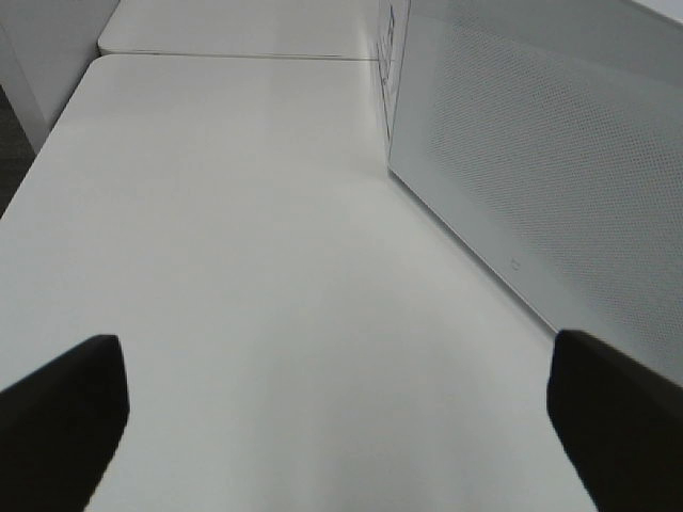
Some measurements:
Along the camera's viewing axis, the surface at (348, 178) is forty-seven centimetres out.
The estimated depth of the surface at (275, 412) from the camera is thirty-two centimetres.
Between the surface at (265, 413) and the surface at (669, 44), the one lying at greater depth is the surface at (265, 413).
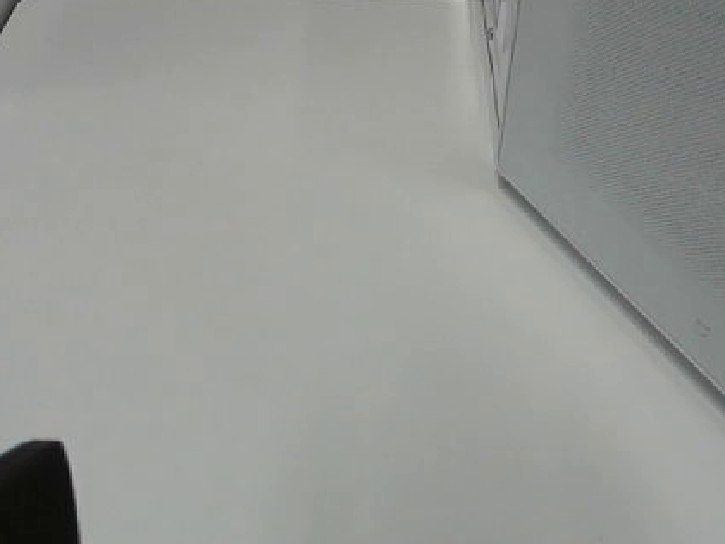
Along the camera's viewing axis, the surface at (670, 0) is thirty-two centimetres out.
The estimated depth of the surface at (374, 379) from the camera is thirty-eight centimetres.
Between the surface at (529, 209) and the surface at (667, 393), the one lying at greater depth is the surface at (529, 209).
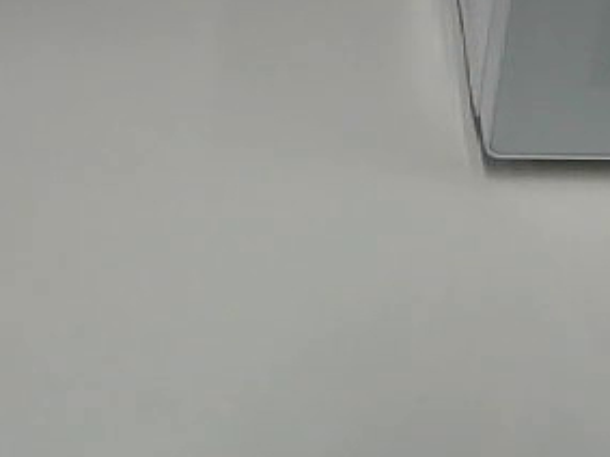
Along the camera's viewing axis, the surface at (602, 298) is forty-one centimetres out.
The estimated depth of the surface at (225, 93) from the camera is fifty-one centimetres.
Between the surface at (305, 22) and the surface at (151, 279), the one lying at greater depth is the surface at (305, 22).
